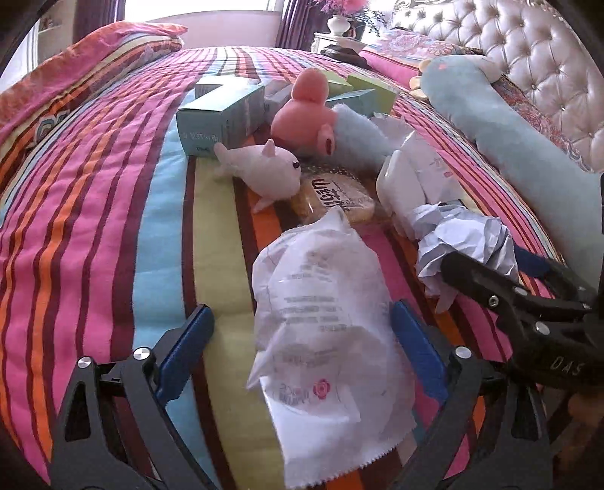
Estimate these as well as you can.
Between the point at <304, 311> and the point at <196, 188>, the one closer to the camera is the point at <304, 311>.
Of the point at <419, 390> and the point at <146, 111>, the more distant from the viewpoint is the point at <146, 111>.
The point at <401, 65> is at a depth of 72 cm.
The camera sees the point at <331, 202> at a depth of 14 cm.
The scene depth at the point at <325, 143> is 15 cm.
The segment joining the point at <196, 188> and the point at <304, 311> has a length of 13 cm.
From the point at <331, 202> to the point at <146, 111> it is 29 cm.
In the real scene, the point at <325, 143> and the point at <401, 65> are separated by 101 cm, point to point.
